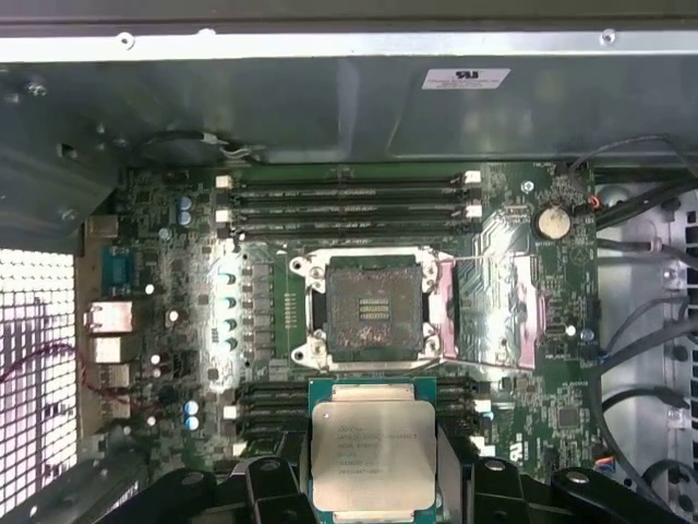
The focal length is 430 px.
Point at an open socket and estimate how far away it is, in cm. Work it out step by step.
Location: (375, 312)
Endpoints: (306, 311), (447, 307)
Size in pixels = √((447 - 306)² + (311 - 307)²) = 141 px
Real size ≈ 8.6 cm
Depth = focal length · real size / size in pixels = 430 · 8.6 / 141 = 26.2 cm
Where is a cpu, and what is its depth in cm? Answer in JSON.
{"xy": [373, 445], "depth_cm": 14.4}
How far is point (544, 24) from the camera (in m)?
0.124
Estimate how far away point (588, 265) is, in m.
0.275
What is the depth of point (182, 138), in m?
0.219
